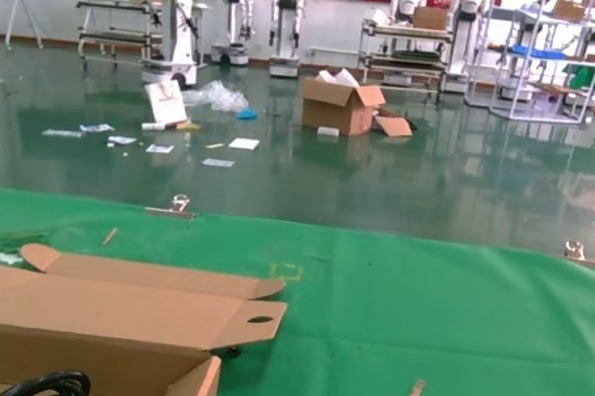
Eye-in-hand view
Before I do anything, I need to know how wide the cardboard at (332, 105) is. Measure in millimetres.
That'd be about 350 mm.
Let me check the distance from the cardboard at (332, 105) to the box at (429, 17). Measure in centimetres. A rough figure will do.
Approximately 214 cm.
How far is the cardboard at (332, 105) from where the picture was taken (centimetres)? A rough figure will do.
I'd estimate 415 cm.
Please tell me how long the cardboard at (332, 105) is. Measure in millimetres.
around 572 mm
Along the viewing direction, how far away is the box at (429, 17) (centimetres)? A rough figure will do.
Its depth is about 546 cm.
